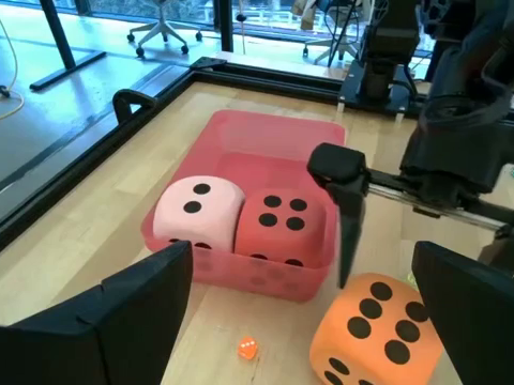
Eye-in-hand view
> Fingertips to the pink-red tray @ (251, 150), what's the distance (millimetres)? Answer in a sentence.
Right now, the pink-red tray @ (251, 150) is 424 mm from the gripper tips.
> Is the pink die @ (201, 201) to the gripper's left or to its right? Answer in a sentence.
To grasp the pink die @ (201, 201), the jaws have to slide left.
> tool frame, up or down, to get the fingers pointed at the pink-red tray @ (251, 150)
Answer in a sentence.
In the gripper frame, pointing straight at the pink-red tray @ (251, 150) requires the gripper to move down.
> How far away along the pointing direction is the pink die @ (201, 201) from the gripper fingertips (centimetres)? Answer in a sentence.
Only counting the approach direction, the pink die @ (201, 201) is forward of the fingertip plane by 21.3 cm.
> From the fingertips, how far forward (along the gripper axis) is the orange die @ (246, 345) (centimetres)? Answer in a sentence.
The forward offset of the orange die @ (246, 345) from the gripper's fingertips along the gripper's pointing direction is 14.6 cm.
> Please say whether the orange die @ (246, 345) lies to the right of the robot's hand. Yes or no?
no
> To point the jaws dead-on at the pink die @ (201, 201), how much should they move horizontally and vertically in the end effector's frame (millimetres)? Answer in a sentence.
The sideways and vertical offset from the gripper's axis to the pink die @ (201, 201) is 74 mm to the left and 63 mm down.
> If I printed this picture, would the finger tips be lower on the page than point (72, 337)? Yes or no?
No.
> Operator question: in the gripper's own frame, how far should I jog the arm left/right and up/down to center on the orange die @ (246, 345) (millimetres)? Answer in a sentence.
The alignment correction needed for the orange die @ (246, 345) in the gripper frame is 29 mm to the left and 175 mm down.
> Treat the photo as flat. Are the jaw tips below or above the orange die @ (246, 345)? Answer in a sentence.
In the photo, the jaw tips are above the orange die @ (246, 345).
